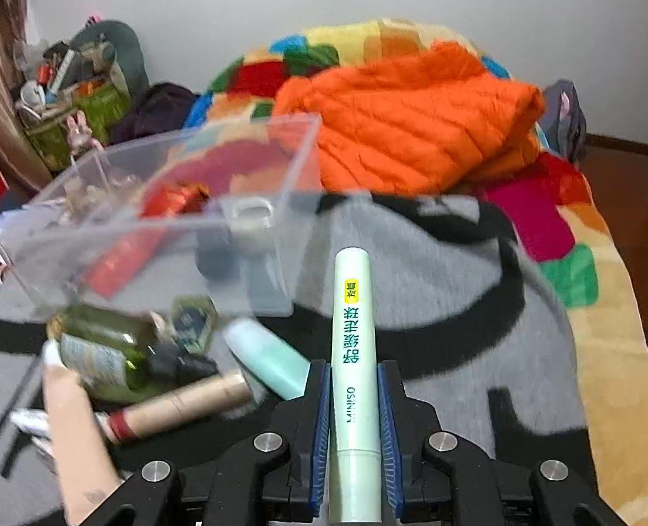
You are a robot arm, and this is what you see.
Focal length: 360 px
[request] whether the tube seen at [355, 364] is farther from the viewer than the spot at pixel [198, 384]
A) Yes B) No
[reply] B) No
